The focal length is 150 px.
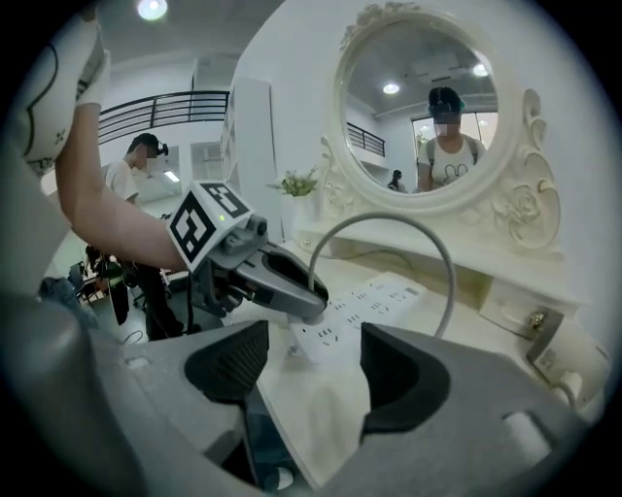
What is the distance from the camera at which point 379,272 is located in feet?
1.134

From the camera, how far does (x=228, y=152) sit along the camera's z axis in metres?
1.270

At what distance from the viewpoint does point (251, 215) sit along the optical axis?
0.553ft

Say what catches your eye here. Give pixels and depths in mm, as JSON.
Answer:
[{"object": "strip", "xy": [374, 301], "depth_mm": 200}]

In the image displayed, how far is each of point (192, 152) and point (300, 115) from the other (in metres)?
3.168

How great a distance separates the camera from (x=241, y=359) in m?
0.060

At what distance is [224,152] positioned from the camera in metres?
1.292

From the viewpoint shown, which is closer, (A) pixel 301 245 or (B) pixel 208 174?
(A) pixel 301 245

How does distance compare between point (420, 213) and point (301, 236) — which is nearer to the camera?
point (420, 213)

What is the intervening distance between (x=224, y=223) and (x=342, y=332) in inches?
6.50

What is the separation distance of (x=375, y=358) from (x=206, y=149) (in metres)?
3.854

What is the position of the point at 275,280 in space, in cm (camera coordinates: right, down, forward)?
(-3.8, 3.2, 14.5)

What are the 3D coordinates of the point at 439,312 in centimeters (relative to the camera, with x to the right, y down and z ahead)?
(21.4, 10.7, 19.0)

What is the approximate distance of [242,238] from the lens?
0.146 m

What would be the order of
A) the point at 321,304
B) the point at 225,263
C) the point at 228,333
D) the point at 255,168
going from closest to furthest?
the point at 228,333, the point at 225,263, the point at 321,304, the point at 255,168

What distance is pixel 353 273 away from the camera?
0.357m

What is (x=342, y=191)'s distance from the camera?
0.480m

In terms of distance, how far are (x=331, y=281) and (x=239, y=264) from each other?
0.234 metres
